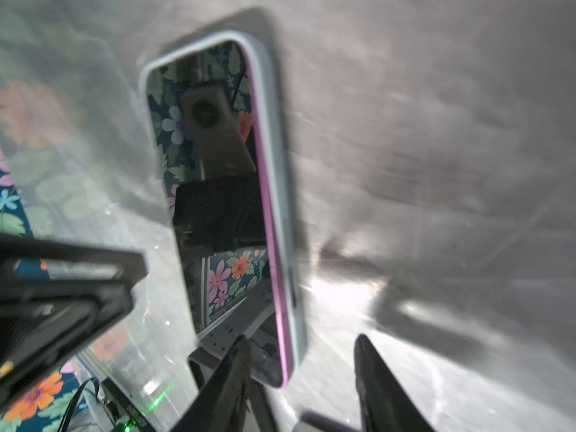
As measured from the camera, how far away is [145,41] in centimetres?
12.4

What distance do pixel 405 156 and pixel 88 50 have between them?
0.200 m

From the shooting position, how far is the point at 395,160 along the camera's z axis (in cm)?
7.7

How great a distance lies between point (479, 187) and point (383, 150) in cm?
2.9

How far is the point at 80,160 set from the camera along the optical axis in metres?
0.217

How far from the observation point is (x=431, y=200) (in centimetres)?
7.5

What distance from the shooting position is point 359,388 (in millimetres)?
84

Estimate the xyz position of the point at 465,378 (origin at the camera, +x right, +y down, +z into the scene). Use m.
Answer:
(0.065, 0.056, 0.087)

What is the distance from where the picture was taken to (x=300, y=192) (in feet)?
0.332

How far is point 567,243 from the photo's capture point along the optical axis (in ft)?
0.198

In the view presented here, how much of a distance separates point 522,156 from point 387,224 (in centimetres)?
4.0

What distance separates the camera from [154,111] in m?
0.113

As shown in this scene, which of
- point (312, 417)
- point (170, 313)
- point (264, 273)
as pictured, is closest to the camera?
point (264, 273)

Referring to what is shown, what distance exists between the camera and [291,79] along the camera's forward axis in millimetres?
88

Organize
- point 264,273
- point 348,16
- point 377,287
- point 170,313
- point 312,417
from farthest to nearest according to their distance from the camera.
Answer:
point 170,313 → point 312,417 → point 264,273 → point 377,287 → point 348,16

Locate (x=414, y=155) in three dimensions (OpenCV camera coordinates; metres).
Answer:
(0.040, -0.018, 0.074)

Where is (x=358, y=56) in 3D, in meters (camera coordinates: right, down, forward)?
(0.022, -0.047, 0.074)

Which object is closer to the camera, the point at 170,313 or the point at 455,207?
the point at 455,207

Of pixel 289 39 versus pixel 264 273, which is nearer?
pixel 289 39

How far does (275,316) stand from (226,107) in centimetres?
8.8

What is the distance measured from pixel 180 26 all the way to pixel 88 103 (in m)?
0.117

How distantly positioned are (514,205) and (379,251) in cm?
4.1

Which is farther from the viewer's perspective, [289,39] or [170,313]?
[170,313]
